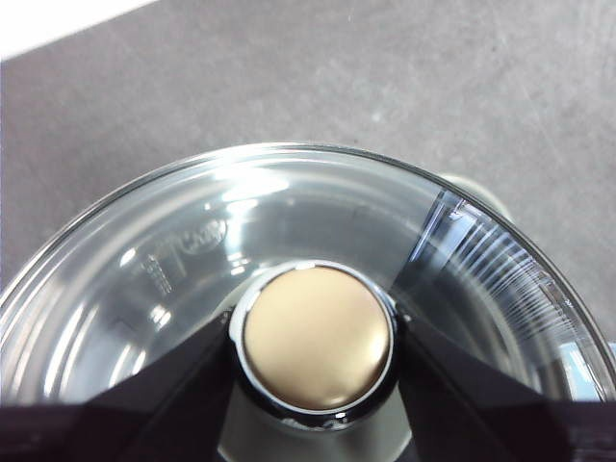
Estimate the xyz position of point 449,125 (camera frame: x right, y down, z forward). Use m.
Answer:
(0.137, -0.108, 0.446)

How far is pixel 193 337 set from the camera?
0.352 feet

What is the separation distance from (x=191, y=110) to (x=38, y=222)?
6.50 inches

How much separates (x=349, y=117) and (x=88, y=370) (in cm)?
33.6

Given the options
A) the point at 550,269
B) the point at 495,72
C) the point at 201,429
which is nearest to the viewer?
the point at 201,429

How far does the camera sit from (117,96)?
16.47 inches

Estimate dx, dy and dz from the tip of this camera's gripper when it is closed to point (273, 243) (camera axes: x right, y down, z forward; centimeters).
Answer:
(-1.9, -2.1, 7.3)

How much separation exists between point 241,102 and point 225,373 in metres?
0.365

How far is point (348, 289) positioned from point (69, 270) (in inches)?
4.63

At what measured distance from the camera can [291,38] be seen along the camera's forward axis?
482 millimetres

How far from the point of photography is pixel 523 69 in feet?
1.623

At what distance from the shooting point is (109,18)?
1.538ft

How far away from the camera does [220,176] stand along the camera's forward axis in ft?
0.631

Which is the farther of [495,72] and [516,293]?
[495,72]

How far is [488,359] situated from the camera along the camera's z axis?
182 millimetres

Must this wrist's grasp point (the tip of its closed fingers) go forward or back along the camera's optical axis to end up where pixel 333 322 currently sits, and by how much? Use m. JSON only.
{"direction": "back", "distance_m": 0.028}

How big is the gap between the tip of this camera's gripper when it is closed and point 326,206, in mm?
79

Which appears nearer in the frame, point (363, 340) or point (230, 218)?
point (363, 340)

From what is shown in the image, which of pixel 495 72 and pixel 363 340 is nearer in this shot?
pixel 363 340

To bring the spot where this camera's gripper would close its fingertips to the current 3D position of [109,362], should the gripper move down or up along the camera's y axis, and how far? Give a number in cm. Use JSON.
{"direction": "down", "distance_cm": 2.7}

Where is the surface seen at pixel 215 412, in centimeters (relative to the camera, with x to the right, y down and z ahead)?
(-2.3, 4.2, 10.2)

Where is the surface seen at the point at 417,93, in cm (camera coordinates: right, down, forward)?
(10.8, -14.5, 46.2)

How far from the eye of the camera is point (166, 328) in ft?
0.644

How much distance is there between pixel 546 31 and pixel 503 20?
5.2 centimetres

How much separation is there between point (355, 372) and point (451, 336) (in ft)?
0.352

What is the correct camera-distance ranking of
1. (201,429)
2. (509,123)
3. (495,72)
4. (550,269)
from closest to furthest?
(201,429), (550,269), (509,123), (495,72)

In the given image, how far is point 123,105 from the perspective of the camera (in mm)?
414
